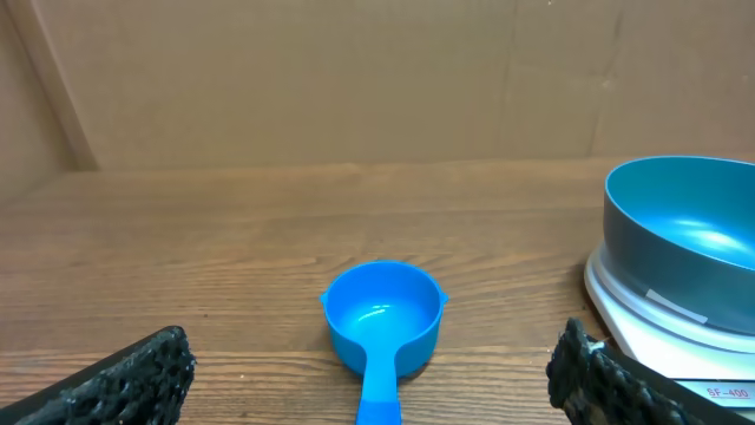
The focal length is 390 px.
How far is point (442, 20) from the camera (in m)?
0.516
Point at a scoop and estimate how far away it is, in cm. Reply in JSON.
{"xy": [383, 318], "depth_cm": 31.6}
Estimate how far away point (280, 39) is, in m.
0.531
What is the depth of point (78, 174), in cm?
63.5
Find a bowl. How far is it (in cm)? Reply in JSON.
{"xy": [691, 230], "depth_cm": 33.6}
